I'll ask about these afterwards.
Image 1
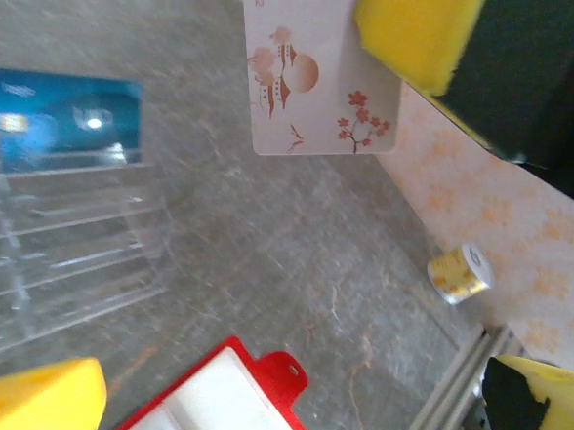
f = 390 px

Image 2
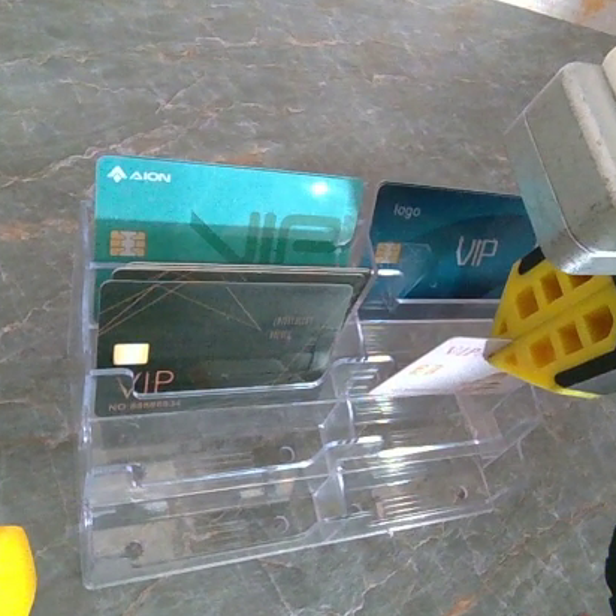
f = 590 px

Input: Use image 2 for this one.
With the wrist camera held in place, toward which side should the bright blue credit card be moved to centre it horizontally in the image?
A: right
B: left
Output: B: left
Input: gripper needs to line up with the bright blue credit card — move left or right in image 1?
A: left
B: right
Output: A: left
